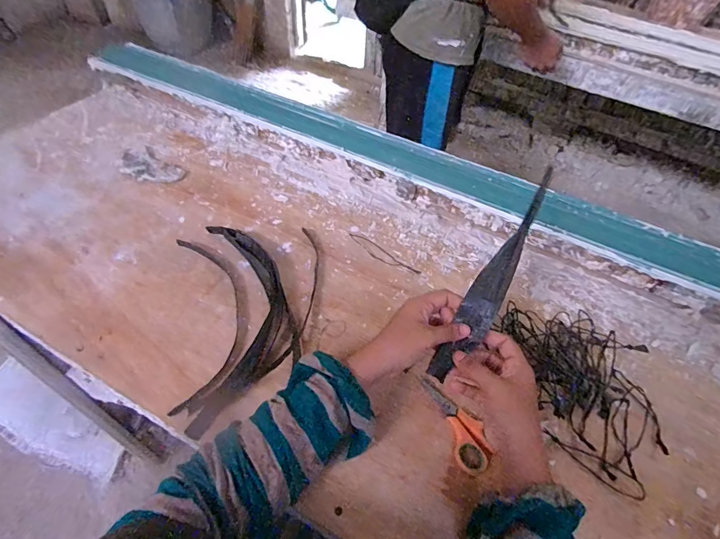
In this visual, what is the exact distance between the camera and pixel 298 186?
701 millimetres

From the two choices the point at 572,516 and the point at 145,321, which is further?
the point at 145,321

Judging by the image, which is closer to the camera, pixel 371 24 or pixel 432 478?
pixel 432 478

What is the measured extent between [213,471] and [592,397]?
42.9 centimetres

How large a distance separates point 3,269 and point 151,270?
18.6 centimetres

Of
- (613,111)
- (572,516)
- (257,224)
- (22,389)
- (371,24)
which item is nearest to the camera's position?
(572,516)

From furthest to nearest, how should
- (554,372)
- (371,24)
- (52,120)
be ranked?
(371,24)
(52,120)
(554,372)

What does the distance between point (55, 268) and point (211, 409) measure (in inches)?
12.17

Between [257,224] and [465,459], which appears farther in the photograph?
[257,224]

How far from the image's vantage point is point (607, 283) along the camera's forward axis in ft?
1.989

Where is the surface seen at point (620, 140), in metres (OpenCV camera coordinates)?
(1.370, -0.679, 2.112)

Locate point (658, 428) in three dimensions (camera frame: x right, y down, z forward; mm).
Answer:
(349, 187, 469)

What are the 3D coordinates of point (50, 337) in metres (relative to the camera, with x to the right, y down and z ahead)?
(-0.372, 0.082, 0.483)

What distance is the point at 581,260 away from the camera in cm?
61.3

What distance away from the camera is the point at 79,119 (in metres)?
0.779

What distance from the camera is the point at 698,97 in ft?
3.641

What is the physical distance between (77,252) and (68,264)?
23 millimetres

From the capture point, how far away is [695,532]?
40.9 centimetres

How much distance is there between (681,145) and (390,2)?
1.889 metres

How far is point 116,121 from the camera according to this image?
78.6 cm

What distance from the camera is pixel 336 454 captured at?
409mm

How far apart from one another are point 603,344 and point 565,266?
5.44 inches

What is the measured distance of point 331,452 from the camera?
401 mm
